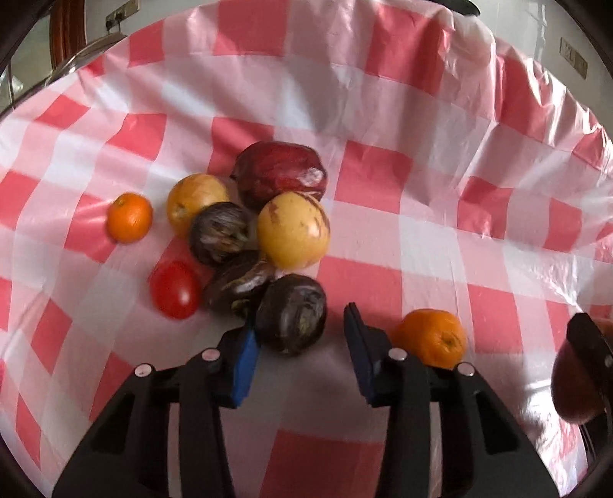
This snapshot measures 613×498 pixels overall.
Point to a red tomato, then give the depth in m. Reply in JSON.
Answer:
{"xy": [175, 289], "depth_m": 0.109}

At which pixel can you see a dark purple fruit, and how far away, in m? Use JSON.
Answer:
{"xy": [291, 314], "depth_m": 0.098}

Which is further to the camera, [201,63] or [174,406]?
[201,63]

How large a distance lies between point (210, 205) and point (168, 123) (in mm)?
124

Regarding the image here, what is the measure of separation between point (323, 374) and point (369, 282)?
6.5cm

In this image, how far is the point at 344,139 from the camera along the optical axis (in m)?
0.164

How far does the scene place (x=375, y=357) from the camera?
2.92 inches

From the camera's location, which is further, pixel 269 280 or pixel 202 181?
pixel 202 181

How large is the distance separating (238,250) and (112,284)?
0.369 feet

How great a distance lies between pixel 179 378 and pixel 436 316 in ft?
0.359

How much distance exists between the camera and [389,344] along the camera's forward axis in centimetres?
8.2

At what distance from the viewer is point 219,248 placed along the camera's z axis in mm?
122

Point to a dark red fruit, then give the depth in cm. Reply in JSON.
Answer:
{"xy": [282, 180], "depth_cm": 13.8}

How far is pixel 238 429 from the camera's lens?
8.8 cm

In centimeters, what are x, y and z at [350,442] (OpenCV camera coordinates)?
(2.2, 9.3, 8.5)

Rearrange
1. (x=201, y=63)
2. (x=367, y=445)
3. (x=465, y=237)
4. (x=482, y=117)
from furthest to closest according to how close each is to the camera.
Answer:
1. (x=465, y=237)
2. (x=201, y=63)
3. (x=482, y=117)
4. (x=367, y=445)

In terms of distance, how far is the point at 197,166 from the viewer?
187 mm

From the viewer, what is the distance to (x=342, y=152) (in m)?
0.173

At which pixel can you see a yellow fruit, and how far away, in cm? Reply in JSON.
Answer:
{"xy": [293, 235], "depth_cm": 11.7}

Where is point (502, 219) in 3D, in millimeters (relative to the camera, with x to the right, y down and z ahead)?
(185, -31, 163)

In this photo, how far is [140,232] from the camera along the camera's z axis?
150mm
